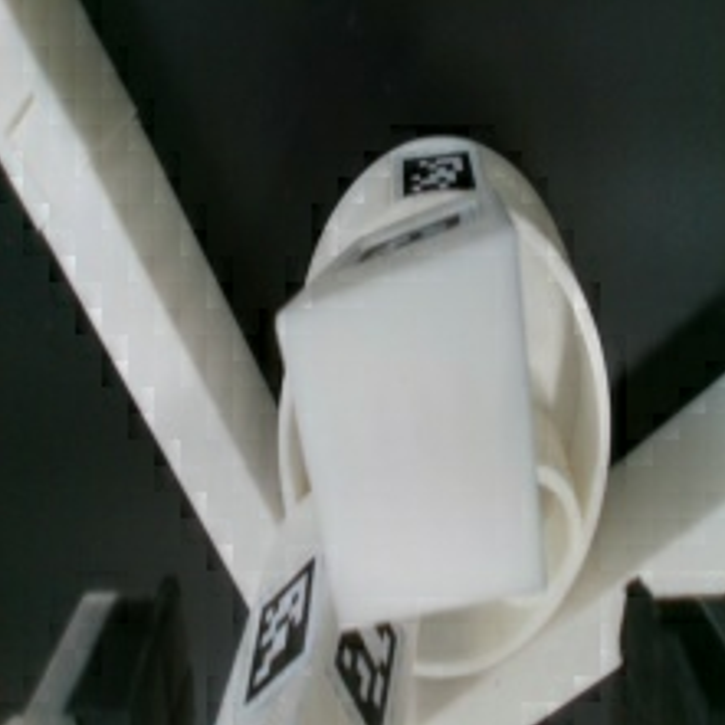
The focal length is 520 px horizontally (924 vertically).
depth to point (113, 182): 5.8 inches
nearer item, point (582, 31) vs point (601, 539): point (582, 31)
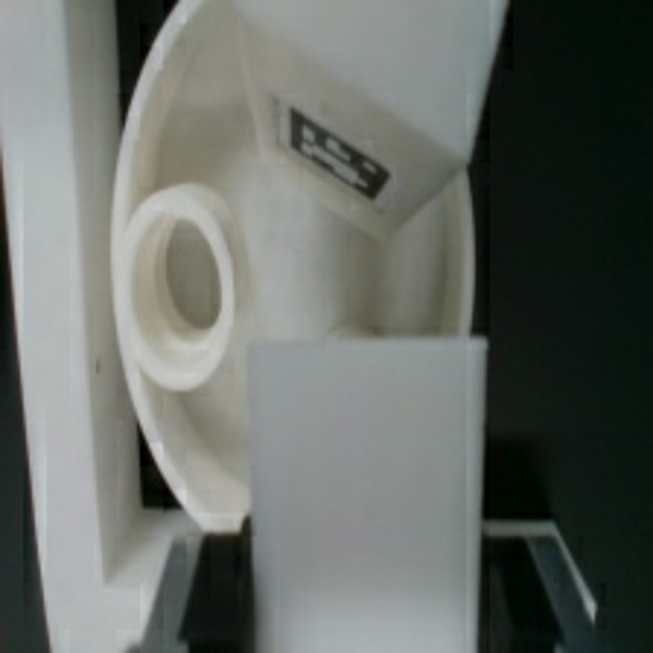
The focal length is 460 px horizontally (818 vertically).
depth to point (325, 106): 3.0 inches
